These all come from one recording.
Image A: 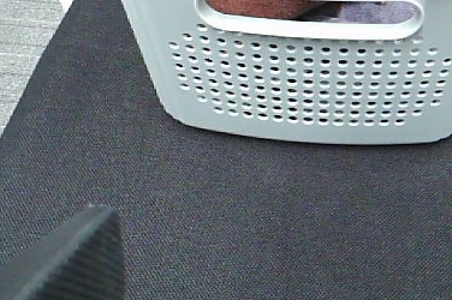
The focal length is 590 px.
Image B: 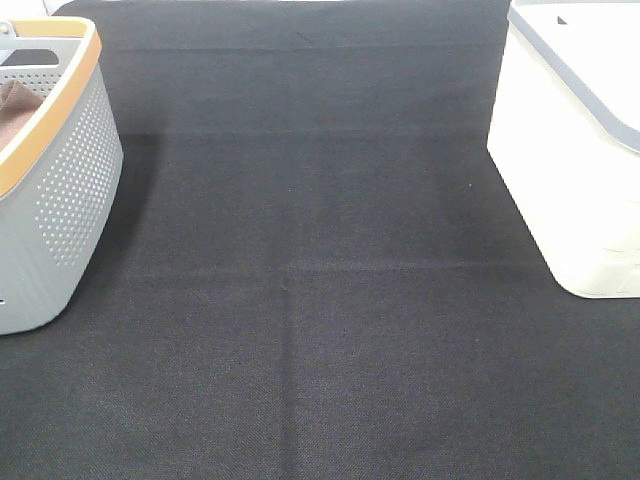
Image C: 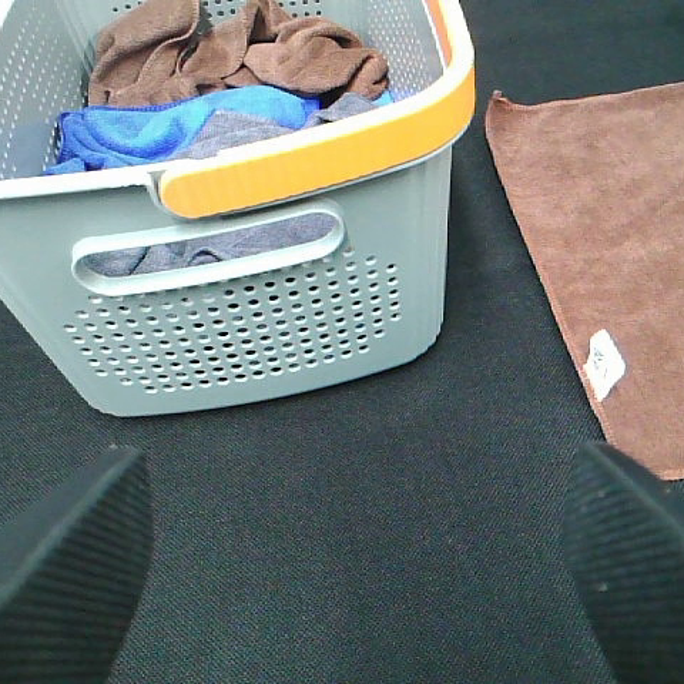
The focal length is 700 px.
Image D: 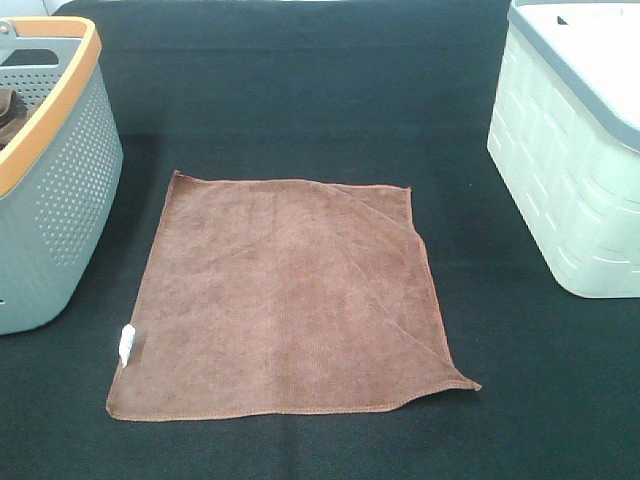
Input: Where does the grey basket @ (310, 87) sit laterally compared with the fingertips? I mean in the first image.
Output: Right: 5 mm
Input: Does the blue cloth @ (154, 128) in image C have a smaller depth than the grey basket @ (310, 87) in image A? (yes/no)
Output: No
